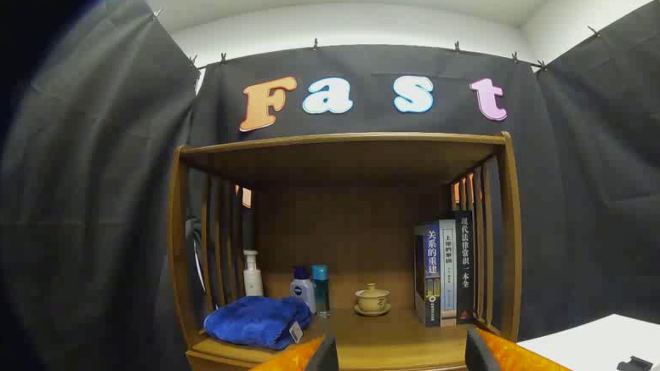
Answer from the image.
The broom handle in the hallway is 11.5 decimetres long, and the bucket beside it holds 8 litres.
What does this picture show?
A wooden shelf holding a folded blue cloth, some bottles, a small lidded cup and a few books stands in front of dark curtains with colourful letters above it.

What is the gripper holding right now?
Nothing

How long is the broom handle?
The broom handle is 11.5 decimetres long.

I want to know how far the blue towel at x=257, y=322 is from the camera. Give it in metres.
Around 0.433 m

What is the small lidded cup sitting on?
A saucer

